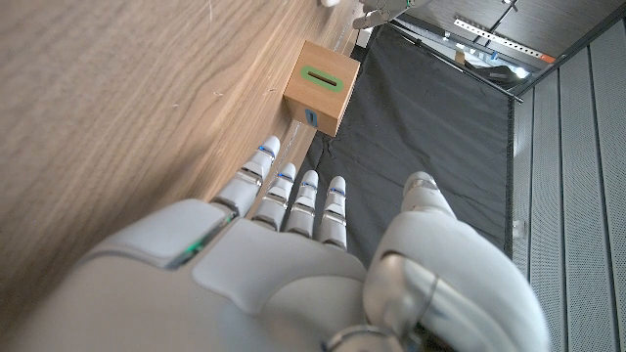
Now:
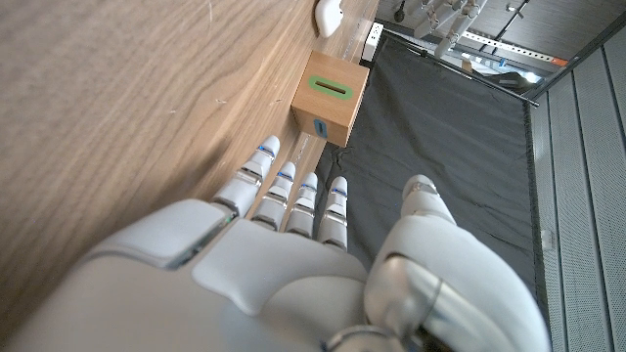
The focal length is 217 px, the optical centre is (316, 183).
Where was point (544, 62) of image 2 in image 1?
[533, 57]
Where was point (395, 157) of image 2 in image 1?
[384, 147]
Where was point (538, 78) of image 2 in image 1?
[526, 74]
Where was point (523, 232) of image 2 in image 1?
[497, 221]
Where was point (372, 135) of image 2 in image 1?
[362, 123]
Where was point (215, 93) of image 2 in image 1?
[213, 86]
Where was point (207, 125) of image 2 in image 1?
[205, 116]
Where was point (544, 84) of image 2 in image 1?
[531, 80]
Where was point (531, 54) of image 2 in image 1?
[522, 49]
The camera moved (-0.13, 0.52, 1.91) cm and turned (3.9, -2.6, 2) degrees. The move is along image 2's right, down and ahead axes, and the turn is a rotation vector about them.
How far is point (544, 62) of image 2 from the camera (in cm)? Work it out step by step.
Same point in image 1: (533, 57)
Lens distortion: small, but non-square pixels can throw off triangulation
Estimated depth ≈ 176.6 cm
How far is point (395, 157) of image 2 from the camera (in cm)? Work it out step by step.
Same point in image 1: (384, 147)
Lens distortion: small
With the camera's turn undone = (384, 147) rotated by (-3.9, 2.6, -2) degrees = (393, 159)
Parallax in x = 393 − 395 = -2 px, too small to triangulate
Estimated depth ≈ 81.5 cm
